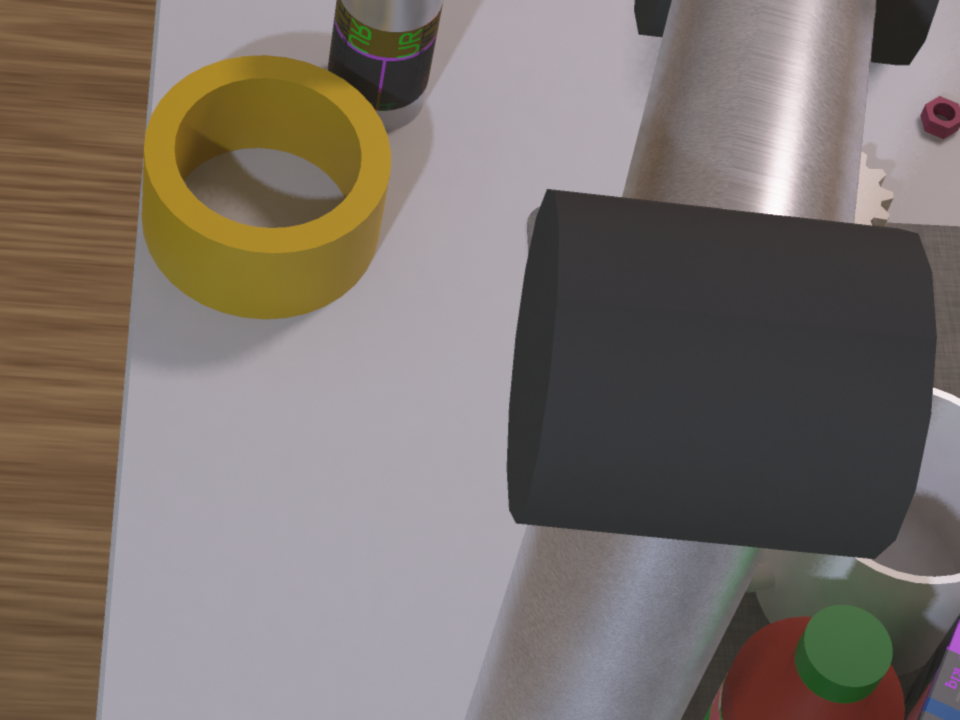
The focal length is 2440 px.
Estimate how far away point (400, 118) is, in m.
1.06
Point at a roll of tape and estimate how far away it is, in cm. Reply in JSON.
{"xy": [278, 121], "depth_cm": 103.7}
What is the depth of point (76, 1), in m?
2.10
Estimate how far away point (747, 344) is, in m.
0.45
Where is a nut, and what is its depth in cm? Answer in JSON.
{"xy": [943, 110], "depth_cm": 111.2}
